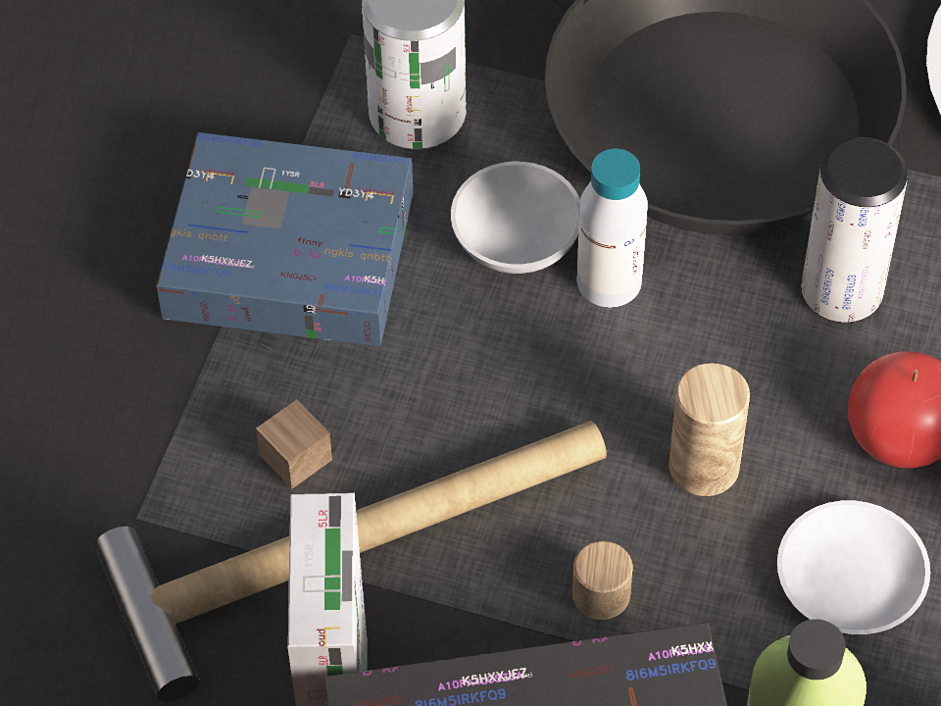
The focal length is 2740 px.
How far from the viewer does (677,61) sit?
6.171 ft

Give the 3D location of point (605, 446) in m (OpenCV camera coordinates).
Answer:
(0.084, 0.059, 1.716)

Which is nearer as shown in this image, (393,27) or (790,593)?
(790,593)

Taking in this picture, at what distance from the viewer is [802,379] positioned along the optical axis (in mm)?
1742

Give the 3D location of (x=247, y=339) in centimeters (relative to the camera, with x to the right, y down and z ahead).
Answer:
(-14.4, -0.9, 176.2)

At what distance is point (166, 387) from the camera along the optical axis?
1744 mm

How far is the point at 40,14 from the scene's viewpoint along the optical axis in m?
1.915

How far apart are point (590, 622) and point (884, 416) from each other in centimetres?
21.8

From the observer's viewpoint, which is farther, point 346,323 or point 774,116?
point 774,116

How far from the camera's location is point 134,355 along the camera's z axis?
1.758 m

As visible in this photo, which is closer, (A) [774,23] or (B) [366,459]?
(B) [366,459]

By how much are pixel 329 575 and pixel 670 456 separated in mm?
303

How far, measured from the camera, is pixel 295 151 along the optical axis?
5.895 feet

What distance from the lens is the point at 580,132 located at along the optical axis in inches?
72.34

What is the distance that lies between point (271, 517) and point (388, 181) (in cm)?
24.2

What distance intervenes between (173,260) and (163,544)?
0.622 ft

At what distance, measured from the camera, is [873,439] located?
166.9 centimetres
